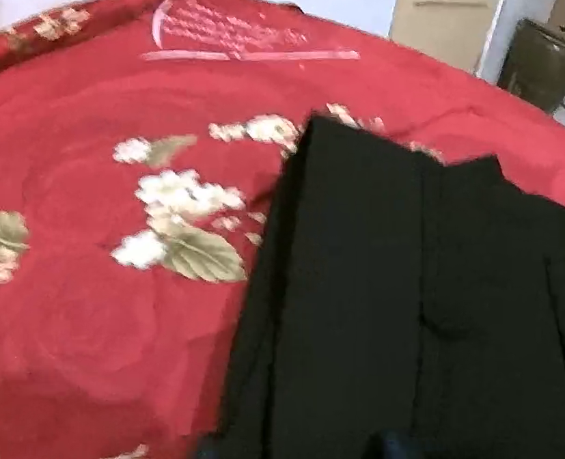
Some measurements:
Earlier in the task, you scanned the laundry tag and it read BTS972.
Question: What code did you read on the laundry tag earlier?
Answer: The laundry tag read BTS972.

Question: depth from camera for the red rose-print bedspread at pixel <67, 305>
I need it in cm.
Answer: About 15.8 cm.

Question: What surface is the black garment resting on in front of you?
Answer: It is resting on a red cloth that looks like a bedspread.

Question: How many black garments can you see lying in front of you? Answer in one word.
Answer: One

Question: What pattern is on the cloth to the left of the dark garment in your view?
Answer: It has a print of pale flowers with green leaves.

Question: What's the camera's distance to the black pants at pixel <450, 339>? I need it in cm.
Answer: About 13.1 cm.

